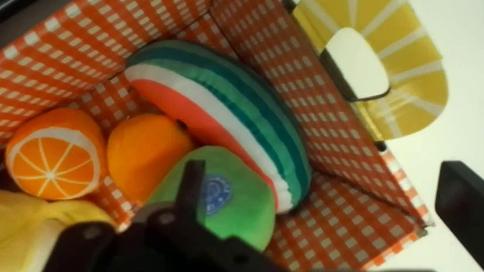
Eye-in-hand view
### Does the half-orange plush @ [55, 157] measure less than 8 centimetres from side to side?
Yes.

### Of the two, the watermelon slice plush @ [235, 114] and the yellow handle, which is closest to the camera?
The yellow handle.

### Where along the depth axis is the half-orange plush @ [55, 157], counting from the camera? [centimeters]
About 23.4 centimetres.

